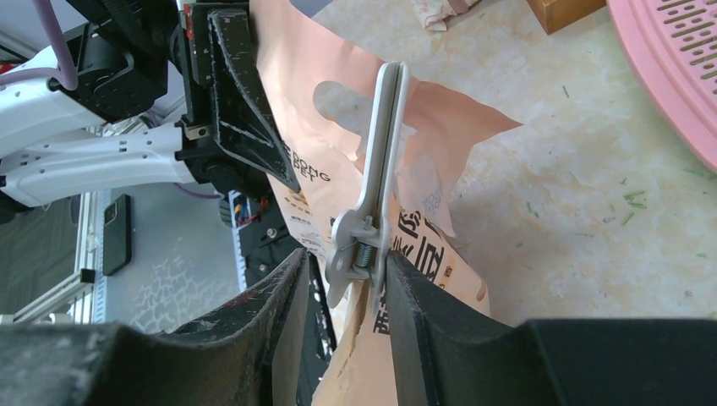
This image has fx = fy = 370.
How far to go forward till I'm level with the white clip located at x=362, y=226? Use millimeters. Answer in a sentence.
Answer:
Projected onto the approach axis, the distance from the fingertips to the white clip located at x=362, y=226 comes to 10 millimeters.
